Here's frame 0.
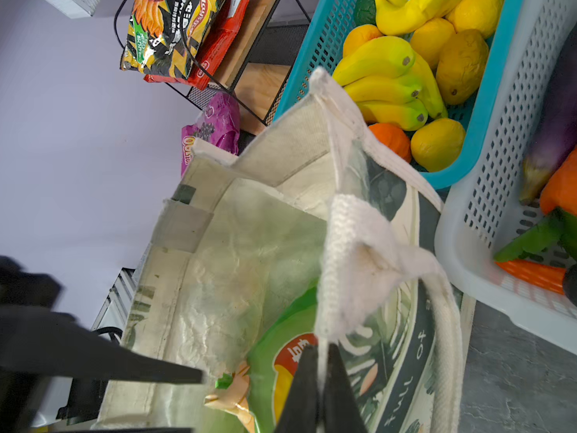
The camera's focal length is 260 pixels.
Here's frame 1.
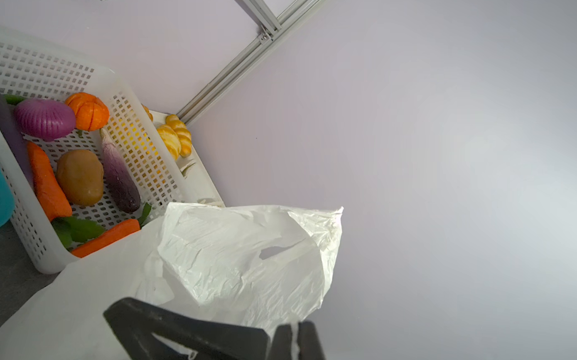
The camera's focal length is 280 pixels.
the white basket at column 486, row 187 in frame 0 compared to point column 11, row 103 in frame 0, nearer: The white basket at column 486, row 187 in frame 0.
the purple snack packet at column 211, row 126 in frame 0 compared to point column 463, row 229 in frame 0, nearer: Point column 463, row 229 in frame 0.
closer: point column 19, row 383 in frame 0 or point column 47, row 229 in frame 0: Point column 19, row 383 in frame 0.
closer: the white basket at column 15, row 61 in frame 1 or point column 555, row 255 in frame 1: The white basket at column 15, row 61 in frame 1.
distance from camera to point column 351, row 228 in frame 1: 70.3 cm.
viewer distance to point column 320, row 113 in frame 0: 11.2 cm.
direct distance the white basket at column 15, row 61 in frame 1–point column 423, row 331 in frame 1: 90.9 cm.
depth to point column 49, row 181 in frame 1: 40.4 cm.
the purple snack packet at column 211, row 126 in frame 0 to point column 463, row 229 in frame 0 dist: 50.3 cm.
